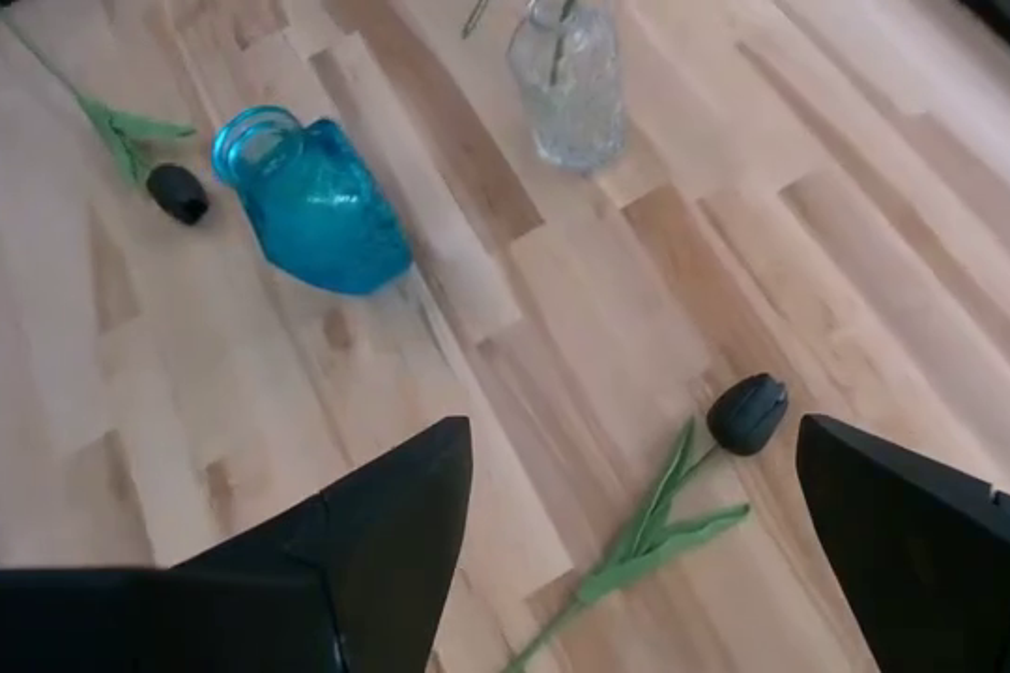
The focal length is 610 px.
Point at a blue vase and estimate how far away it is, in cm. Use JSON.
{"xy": [318, 208], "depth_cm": 31.1}
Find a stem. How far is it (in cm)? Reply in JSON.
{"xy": [577, 606], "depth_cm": 33.1}
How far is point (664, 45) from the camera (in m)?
0.433
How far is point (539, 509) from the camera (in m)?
0.349
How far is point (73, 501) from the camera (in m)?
0.383
